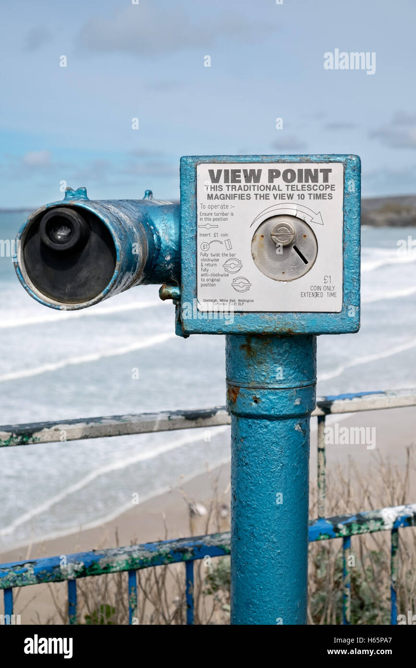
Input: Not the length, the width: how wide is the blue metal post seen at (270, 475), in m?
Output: 0.093m.
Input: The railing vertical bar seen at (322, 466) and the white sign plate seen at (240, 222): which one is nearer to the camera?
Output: The white sign plate.
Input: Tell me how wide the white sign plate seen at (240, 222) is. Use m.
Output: 0.174m.
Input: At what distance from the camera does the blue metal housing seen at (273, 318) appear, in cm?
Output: 130.5cm.
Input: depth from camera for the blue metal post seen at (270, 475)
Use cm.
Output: 134.2cm.
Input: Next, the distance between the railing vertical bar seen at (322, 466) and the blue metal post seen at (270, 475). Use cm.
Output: 33.3cm.
